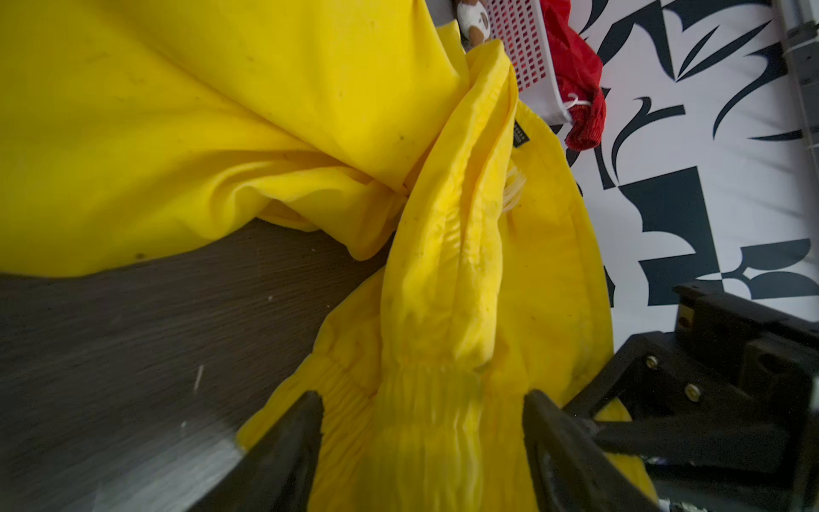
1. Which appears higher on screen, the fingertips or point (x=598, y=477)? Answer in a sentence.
The fingertips are higher in the photo.
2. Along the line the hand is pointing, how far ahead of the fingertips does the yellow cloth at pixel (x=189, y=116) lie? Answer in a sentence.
The approach depth from the fingertips to the yellow cloth at pixel (x=189, y=116) is about 2.3 in.
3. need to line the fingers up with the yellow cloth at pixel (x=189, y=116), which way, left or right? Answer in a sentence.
Measured against the claw, the yellow cloth at pixel (x=189, y=116) lies left.
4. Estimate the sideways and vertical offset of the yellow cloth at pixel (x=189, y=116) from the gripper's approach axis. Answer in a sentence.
It's 3.4 in left and 3.2 in up in the gripper's frame.
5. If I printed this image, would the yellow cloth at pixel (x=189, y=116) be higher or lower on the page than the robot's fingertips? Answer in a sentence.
The yellow cloth at pixel (x=189, y=116) is higher in the image.
